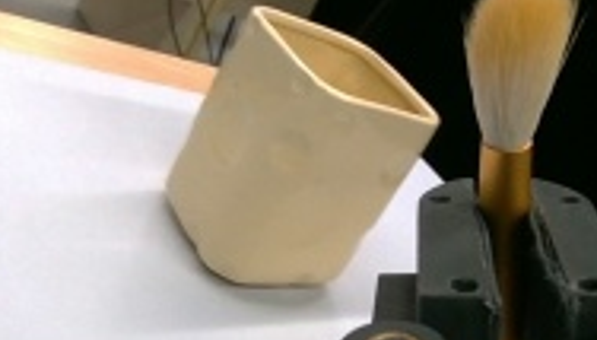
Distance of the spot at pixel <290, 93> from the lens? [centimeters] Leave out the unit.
28.8
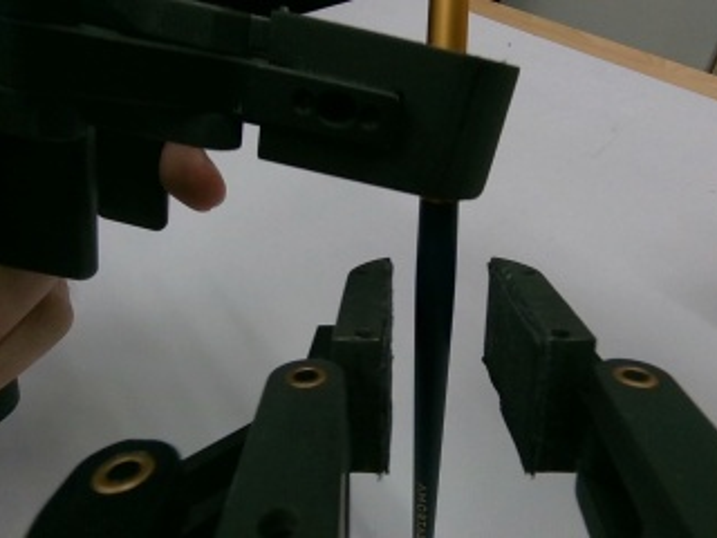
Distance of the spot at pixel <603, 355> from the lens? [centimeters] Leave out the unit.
20.4
